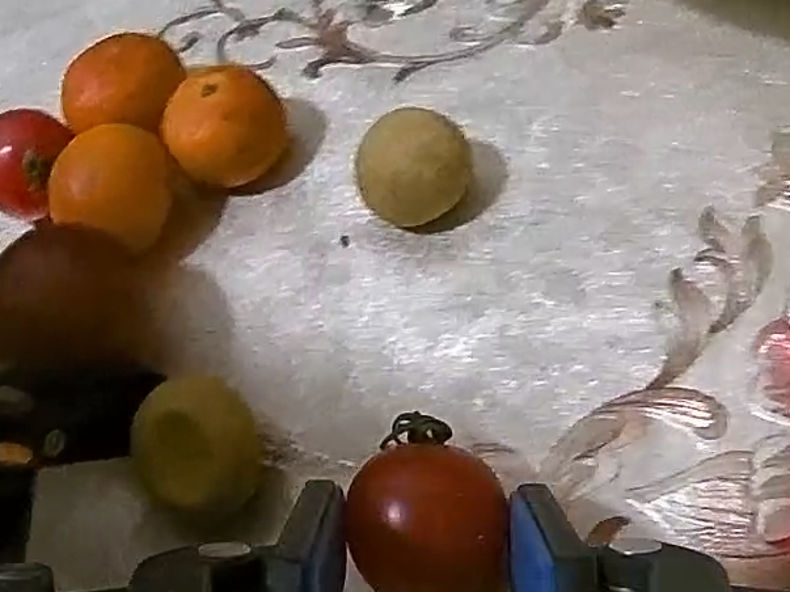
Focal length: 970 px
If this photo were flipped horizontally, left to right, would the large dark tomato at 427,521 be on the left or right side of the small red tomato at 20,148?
left

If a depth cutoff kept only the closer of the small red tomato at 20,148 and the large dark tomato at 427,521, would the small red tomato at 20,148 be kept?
no

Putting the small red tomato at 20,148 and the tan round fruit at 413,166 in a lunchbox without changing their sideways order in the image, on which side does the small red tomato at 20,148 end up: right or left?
left

